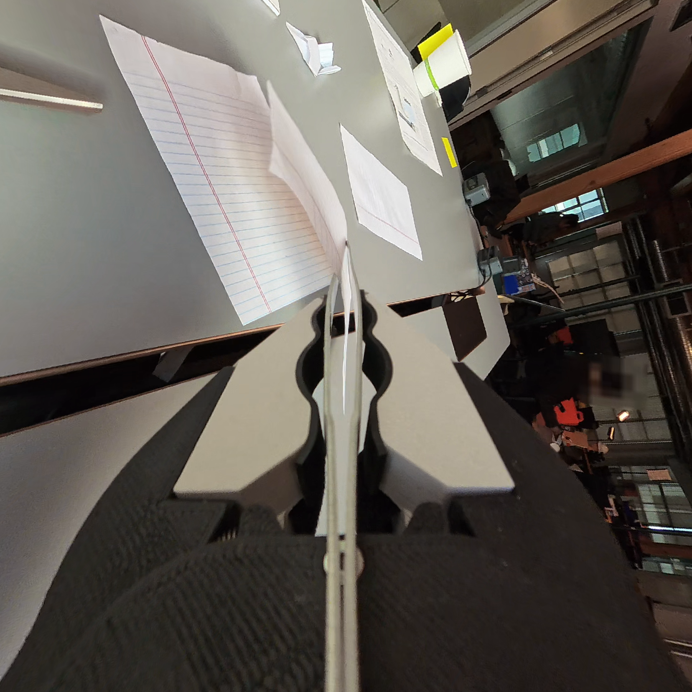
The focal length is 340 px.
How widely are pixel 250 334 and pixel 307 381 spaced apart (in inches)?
5.21

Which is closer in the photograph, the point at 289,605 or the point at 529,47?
the point at 289,605

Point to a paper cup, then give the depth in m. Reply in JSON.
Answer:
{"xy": [443, 62], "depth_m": 0.701}

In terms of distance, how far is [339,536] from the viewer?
0.059 meters

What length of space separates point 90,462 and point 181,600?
4.71 inches

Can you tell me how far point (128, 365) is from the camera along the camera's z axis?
0.158 metres

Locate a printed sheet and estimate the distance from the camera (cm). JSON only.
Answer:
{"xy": [400, 87], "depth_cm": 62.0}

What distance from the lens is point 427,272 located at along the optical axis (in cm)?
51.6

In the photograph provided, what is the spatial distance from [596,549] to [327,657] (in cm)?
4.5

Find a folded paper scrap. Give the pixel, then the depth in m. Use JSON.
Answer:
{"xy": [317, 49], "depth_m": 0.358}

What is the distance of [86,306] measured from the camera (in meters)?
0.146

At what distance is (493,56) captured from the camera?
10.019 feet

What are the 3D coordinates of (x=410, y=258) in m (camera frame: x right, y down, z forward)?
(0.093, -0.127, 0.474)

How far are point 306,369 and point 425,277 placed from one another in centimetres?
44.2

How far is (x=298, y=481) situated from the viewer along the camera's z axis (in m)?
0.073

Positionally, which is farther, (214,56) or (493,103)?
(493,103)

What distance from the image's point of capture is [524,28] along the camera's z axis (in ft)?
9.245

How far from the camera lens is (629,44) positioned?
3.440 metres

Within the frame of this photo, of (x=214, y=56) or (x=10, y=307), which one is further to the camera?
(x=214, y=56)

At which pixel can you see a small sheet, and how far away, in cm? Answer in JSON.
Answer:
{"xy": [378, 192], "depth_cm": 42.9}

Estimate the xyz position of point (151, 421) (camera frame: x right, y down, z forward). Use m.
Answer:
(-0.090, 0.034, 0.159)
